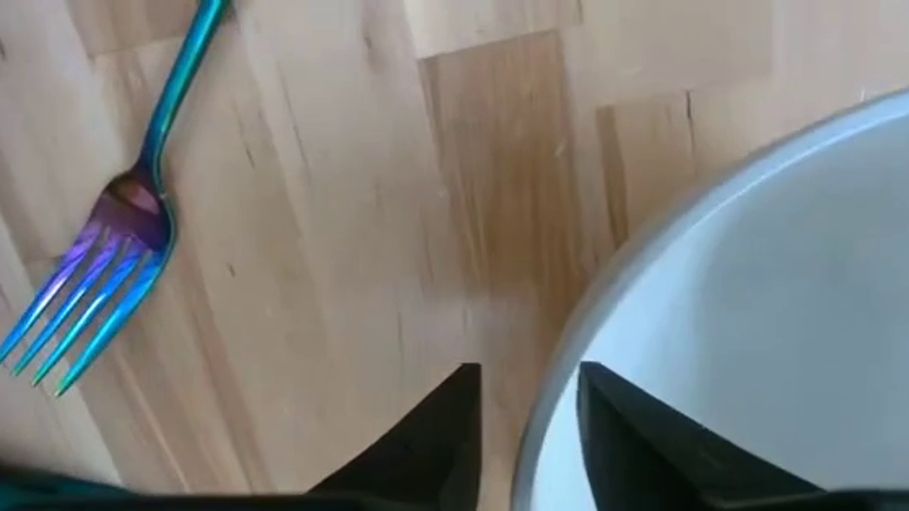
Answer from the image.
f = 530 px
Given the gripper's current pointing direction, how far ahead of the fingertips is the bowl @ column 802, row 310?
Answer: Around 29 mm
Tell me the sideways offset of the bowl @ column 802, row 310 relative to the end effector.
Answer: Right by 70 mm
